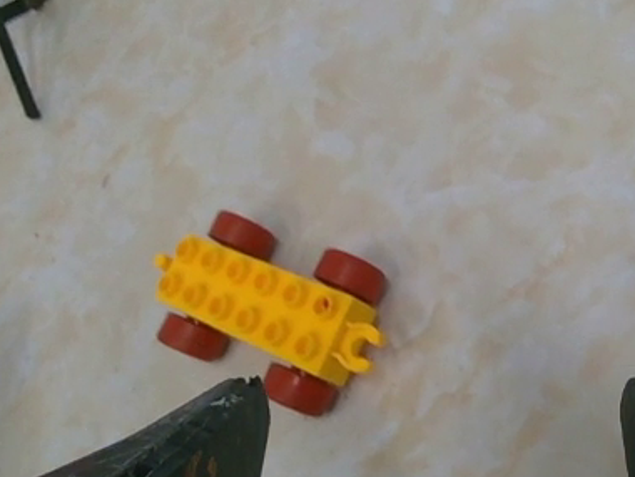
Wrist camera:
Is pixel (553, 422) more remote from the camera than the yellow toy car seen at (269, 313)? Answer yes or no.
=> no
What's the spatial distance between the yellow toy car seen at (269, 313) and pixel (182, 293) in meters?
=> about 0.046 meters
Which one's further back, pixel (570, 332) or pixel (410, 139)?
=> pixel (410, 139)
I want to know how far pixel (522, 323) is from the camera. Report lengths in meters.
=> about 0.255 meters
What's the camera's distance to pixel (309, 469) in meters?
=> about 0.283 meters
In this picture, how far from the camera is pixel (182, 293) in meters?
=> about 0.313 meters
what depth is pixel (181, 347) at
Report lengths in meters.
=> about 0.317 meters
